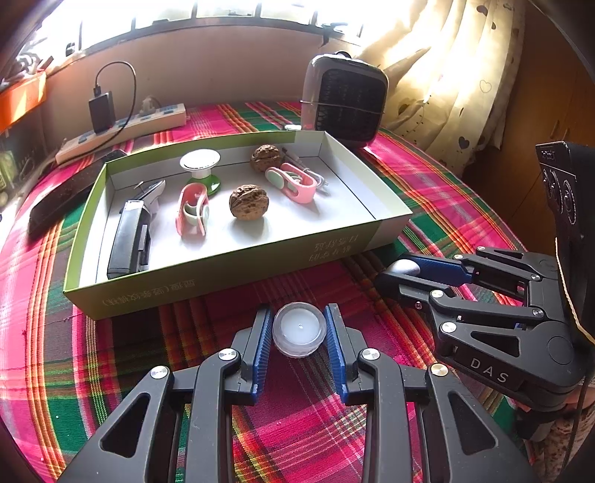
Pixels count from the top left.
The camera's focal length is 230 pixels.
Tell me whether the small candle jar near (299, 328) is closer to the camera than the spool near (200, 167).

yes

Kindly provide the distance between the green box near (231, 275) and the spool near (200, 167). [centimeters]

about 9.7 centimeters

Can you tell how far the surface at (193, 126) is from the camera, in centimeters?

about 30.6 centimeters

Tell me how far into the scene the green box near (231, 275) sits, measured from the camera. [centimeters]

about 12.4 centimeters

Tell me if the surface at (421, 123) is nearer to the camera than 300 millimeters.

no

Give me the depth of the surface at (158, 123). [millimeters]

about 278 millimeters

